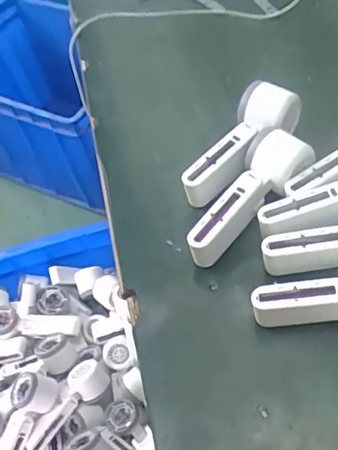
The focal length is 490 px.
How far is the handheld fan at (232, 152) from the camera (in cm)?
52.0
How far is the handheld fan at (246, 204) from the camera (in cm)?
49.0
